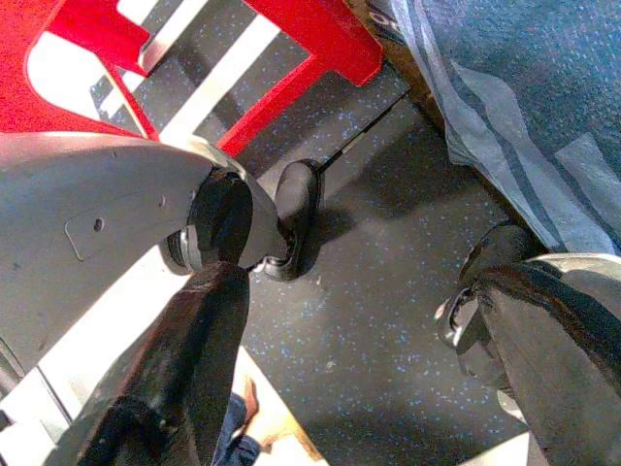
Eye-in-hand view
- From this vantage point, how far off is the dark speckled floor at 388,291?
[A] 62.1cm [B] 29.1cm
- A
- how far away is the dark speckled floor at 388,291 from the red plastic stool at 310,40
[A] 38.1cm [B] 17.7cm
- A
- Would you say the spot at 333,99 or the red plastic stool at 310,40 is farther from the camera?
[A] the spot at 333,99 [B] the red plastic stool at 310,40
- A
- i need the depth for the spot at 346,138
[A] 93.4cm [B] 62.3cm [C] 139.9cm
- B
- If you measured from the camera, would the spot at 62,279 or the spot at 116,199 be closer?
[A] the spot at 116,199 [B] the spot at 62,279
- B
